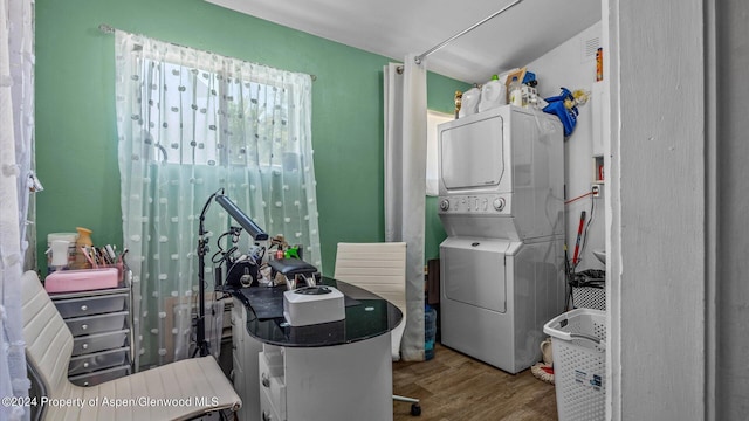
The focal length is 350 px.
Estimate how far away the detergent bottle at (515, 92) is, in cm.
279.5
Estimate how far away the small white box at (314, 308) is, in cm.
130.3
